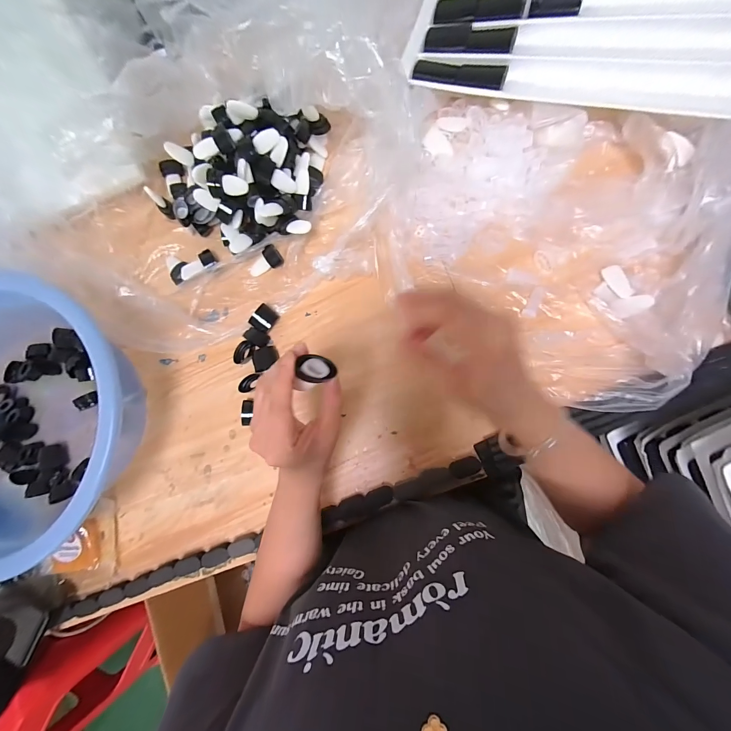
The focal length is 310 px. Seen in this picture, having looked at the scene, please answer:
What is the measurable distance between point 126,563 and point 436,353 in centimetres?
51.6

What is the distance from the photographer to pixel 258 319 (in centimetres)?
43.5

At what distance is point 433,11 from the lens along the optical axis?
439 mm

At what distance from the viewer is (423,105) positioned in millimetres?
430

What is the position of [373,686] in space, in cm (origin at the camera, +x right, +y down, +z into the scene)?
(0.4, 18.1, 17.6)

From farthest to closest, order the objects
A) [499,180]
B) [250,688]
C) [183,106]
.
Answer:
[183,106]
[499,180]
[250,688]

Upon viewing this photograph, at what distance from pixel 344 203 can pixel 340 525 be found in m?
0.430

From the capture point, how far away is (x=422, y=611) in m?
0.208

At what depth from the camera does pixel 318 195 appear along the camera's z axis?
0.423m

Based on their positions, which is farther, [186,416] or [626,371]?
[186,416]

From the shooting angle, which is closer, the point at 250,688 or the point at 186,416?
the point at 250,688

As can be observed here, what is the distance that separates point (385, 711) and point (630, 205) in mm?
549

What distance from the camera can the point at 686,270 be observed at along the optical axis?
14.37 inches

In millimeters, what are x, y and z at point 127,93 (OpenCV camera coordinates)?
(-297, -340, 392)

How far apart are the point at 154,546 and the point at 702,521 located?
0.581m

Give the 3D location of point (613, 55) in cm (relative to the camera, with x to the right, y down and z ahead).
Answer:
(30.4, -38.0, 38.4)

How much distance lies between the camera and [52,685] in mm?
678

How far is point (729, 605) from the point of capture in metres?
0.165

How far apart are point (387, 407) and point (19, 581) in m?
0.527

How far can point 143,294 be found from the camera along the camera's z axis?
0.464 m

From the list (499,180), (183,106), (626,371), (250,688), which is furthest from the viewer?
(183,106)

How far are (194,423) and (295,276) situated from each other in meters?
0.252
